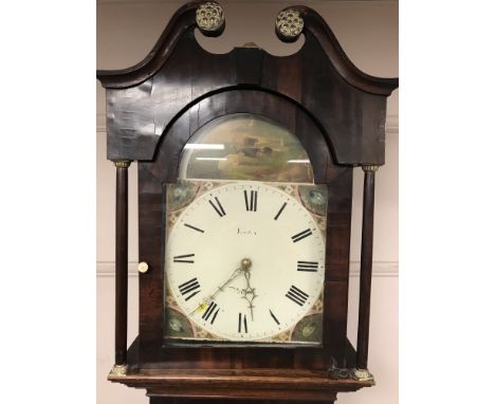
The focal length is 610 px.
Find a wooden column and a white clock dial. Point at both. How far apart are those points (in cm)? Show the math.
Wooden column: pixel (366, 273), depth ≈ 124.7 cm
White clock dial: pixel (245, 260), depth ≈ 123.6 cm
Gap across the image ≈ 24.7 cm
Depth gap = 124.7 - 123.6 = 1.1 cm
Distance = √(gap across the image² + depth gap²) = √(24.7² + 1.1²) = 24.7 cm
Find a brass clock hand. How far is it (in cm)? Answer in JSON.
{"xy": [248, 288], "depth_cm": 124.0}
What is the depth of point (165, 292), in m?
1.24
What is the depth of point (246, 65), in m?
1.21
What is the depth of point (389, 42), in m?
1.60
